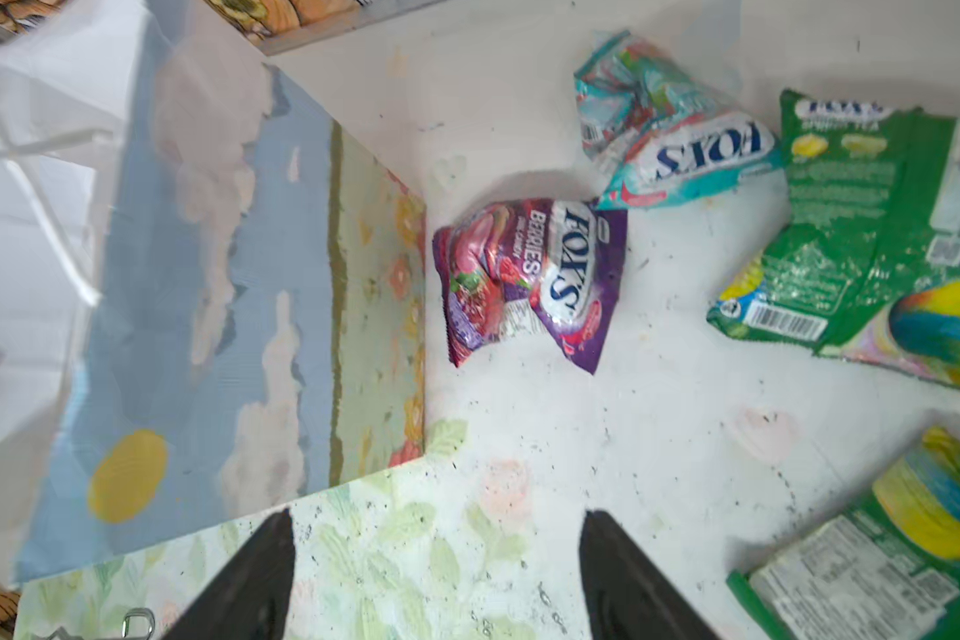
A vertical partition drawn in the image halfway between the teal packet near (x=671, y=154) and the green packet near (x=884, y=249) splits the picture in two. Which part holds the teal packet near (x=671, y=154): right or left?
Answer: left
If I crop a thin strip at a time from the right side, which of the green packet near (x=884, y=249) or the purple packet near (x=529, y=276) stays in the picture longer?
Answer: the purple packet
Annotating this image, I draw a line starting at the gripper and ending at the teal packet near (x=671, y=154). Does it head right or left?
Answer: right
